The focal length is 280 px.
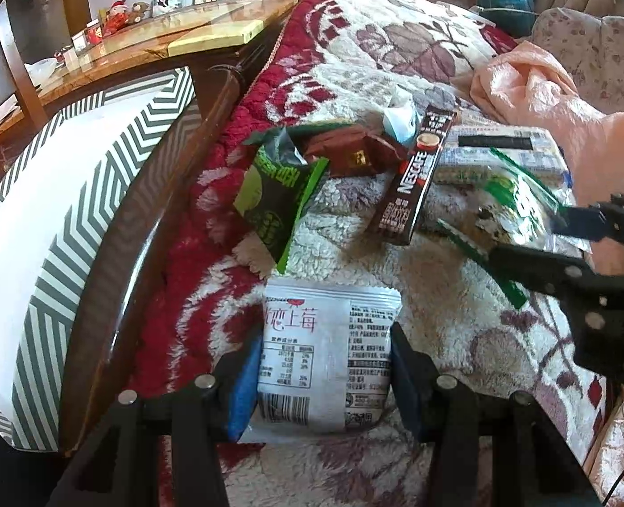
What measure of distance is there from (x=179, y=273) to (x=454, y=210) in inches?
6.93

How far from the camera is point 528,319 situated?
0.440 feet

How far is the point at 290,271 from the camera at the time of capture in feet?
0.484

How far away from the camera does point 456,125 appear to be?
0.597 ft

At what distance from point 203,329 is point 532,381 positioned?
0.196 meters

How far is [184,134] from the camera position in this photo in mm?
203

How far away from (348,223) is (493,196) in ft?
0.275

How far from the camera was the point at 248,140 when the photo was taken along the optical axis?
19.7 centimetres

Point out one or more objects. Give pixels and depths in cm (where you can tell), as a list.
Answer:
- brown-red wrapped bar (350, 152): 15.7 cm
- green-and-white striped box (60, 219)
- white strawberry snack packet (328, 352): 9.9 cm
- green packet (274, 201): 13.0 cm
- floral blanket (440, 308): 13.5 cm
- brown Nescafe stick (417, 179): 15.2 cm

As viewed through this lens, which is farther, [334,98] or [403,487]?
[334,98]

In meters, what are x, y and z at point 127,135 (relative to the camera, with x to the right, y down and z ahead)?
(-0.130, -0.082, 0.147)

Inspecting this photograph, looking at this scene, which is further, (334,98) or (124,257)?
(334,98)

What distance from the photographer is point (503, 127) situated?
15.9 centimetres

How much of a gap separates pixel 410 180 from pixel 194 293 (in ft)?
0.466

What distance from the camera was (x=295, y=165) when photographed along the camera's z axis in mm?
135

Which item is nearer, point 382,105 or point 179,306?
point 179,306

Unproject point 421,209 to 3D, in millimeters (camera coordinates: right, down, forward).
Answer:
(61, -25, 145)

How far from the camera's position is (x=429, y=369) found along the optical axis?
0.081 meters
